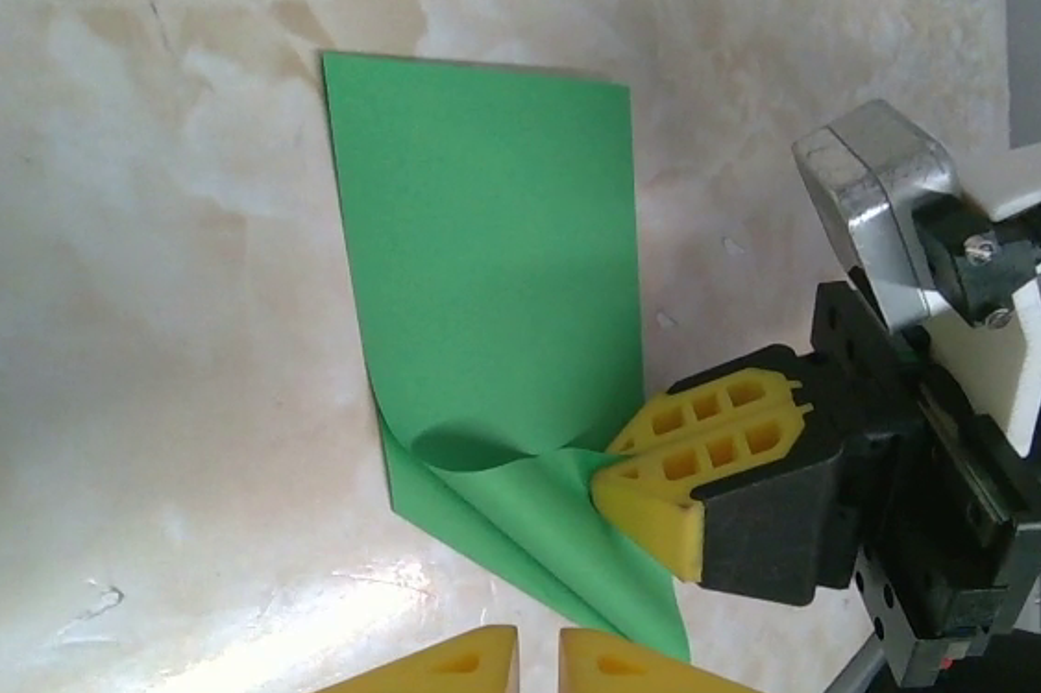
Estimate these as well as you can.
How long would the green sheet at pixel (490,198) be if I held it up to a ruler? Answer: 0.141 m.
